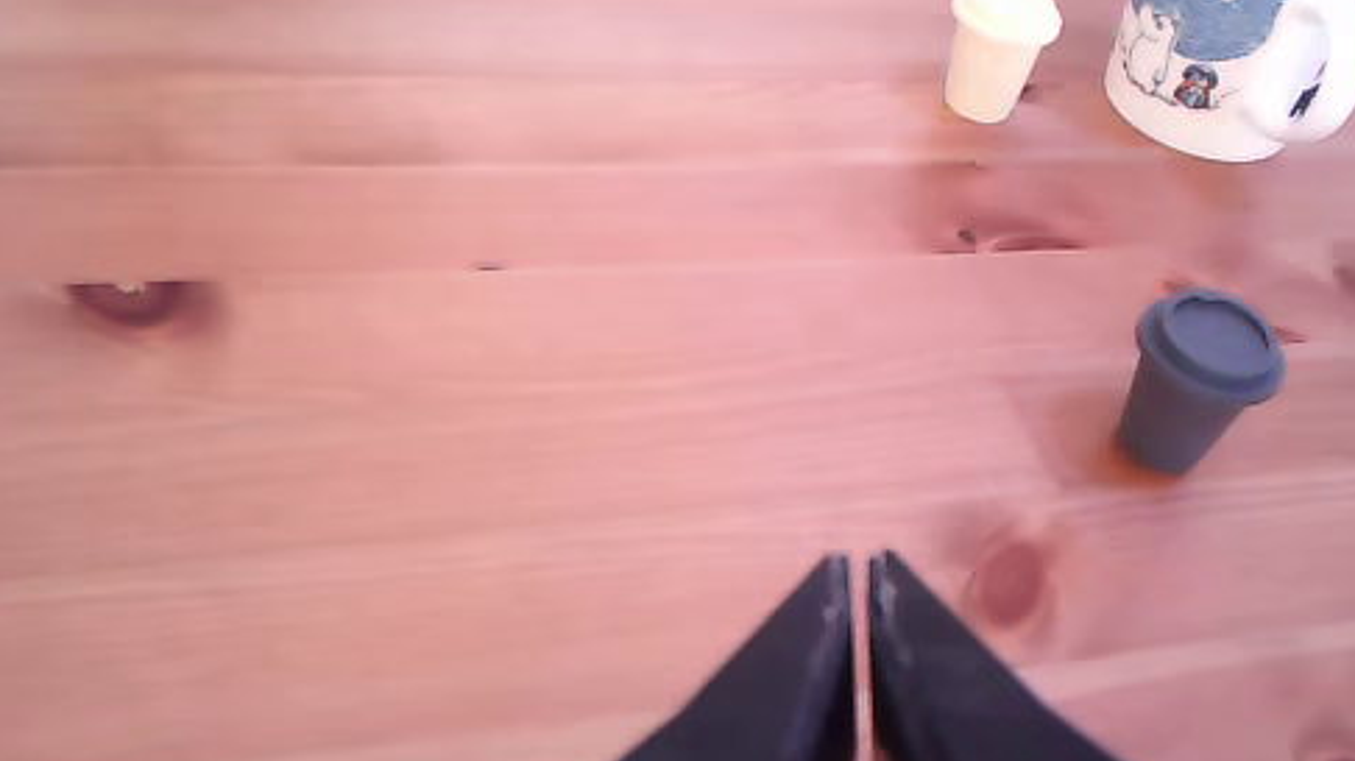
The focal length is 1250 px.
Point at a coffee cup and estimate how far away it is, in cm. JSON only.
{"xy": [1233, 6], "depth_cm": 40.8}
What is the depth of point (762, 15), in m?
0.45
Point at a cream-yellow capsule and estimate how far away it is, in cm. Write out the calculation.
Location: (996, 48)
Edge pixels: (954, 23), (1031, 69)
Size in the image = sqrt((1031 - 954)^2 + (69 - 23)^2) = 90 px
True size: about 3.0 cm
Depth = focal length * true size / size in the image = 1250 * 3.0 / 90 = 41.7 cm
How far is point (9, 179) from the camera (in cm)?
32.7
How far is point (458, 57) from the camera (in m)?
0.40
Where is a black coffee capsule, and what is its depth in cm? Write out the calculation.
Location: (1200, 380)
Edge pixels: (1118, 445), (1254, 309)
Size in the image = sqrt((1254 - 1118)^2 + (445 - 309)^2) = 192 px
True size: about 4.8 cm
Depth = focal length * true size / size in the image = 1250 * 4.8 / 192 = 31.2 cm
